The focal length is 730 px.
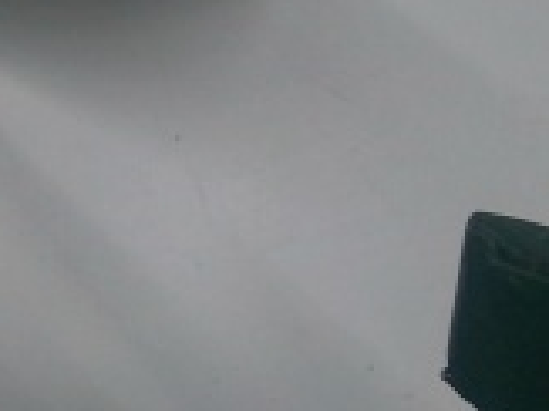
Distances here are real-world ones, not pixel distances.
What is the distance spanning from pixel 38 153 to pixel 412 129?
107 millimetres

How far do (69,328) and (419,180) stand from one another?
106mm

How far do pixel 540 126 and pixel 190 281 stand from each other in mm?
136

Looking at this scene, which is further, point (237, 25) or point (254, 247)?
point (237, 25)

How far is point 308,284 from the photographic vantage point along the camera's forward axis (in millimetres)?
167

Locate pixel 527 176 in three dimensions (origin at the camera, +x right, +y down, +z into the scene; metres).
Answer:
(0.068, -0.008, 0.224)

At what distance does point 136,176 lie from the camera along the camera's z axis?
0.165 meters

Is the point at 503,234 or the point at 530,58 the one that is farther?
the point at 530,58

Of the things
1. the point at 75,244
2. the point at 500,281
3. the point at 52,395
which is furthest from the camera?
the point at 75,244

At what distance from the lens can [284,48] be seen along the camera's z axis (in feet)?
0.707

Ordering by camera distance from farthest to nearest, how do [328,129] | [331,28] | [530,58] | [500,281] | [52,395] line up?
[530,58] > [331,28] > [328,129] > [52,395] > [500,281]

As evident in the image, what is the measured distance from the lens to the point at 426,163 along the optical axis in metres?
0.209

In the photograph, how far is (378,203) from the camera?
0.192m

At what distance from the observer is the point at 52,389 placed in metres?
0.126

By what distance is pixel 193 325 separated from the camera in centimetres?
14.8

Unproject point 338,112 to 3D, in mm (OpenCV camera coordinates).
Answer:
(16, -25, 207)

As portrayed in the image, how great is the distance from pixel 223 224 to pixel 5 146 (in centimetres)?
5.2

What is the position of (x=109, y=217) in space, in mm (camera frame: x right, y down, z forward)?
(-36, 3, 155)

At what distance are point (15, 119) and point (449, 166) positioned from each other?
0.118 meters

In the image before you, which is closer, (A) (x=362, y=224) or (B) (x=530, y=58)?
(A) (x=362, y=224)

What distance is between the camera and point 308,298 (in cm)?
16.4

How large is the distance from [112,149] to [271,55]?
64mm

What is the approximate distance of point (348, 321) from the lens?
0.165 m
